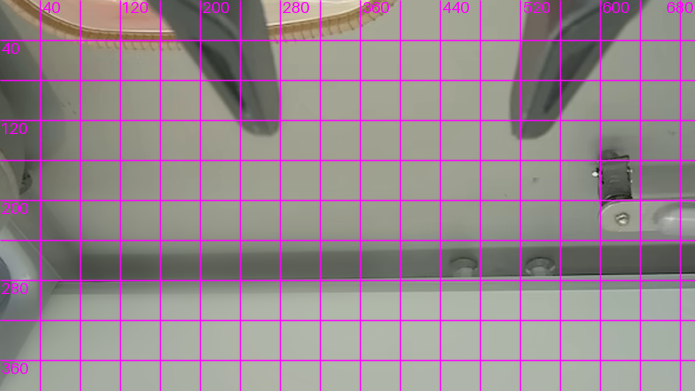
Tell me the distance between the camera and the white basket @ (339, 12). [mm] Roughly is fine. 381 millimeters
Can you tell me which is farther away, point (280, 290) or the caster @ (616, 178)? point (280, 290)
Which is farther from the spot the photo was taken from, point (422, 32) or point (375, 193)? point (375, 193)
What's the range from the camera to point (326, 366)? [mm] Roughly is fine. 668 millimeters
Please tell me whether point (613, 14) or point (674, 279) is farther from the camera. point (674, 279)
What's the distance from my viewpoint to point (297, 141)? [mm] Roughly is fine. 665 millimeters
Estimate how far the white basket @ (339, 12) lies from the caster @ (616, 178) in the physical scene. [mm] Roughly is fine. 357 millimeters
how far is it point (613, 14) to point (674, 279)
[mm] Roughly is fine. 676 millimeters
